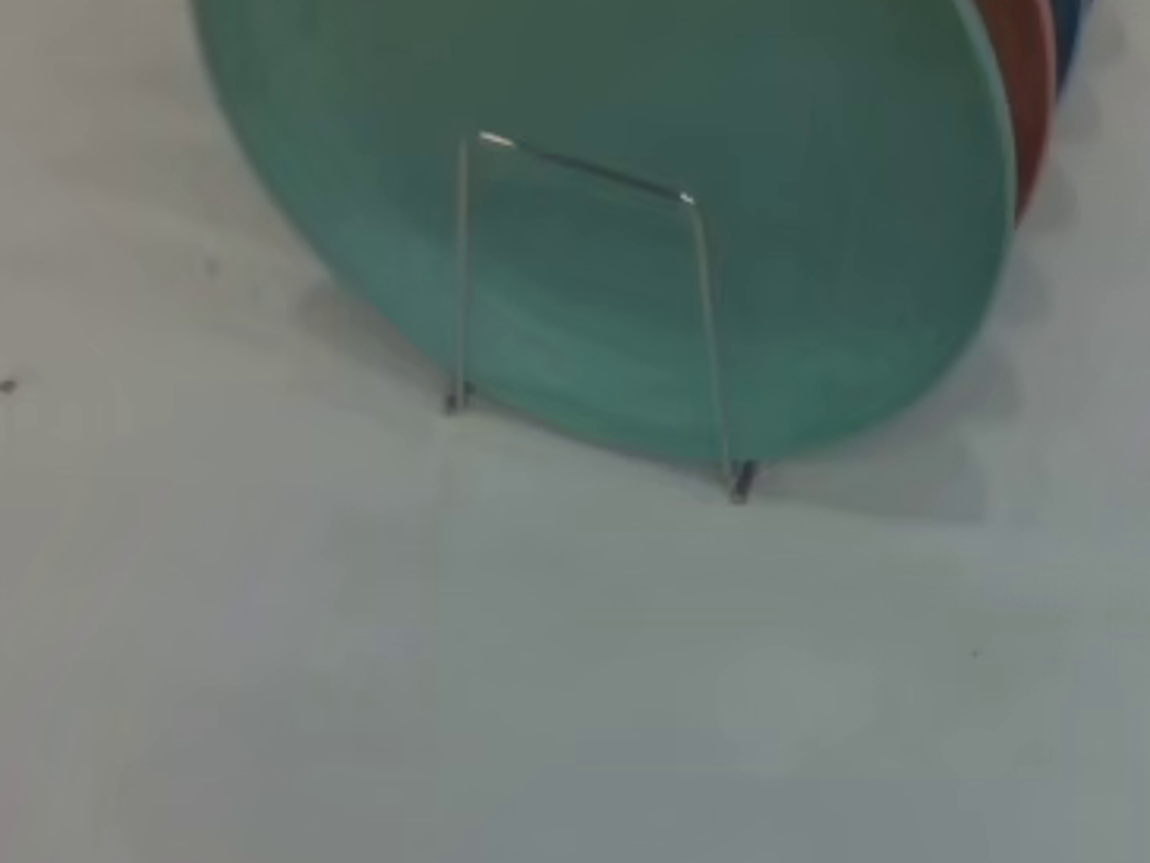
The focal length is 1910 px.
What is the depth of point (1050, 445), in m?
0.536
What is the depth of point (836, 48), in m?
0.446
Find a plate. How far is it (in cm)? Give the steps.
Pixel: (622, 159)
Endpoints: (275, 200), (1028, 200)
Size in pixels = 1028 - 275 = 753 px
Real size: about 19.7 cm
Distance from the camera = focal length * real size / size in pixels = 1910 * 19.7 / 753 = 50.0 cm
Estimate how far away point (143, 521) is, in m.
0.508
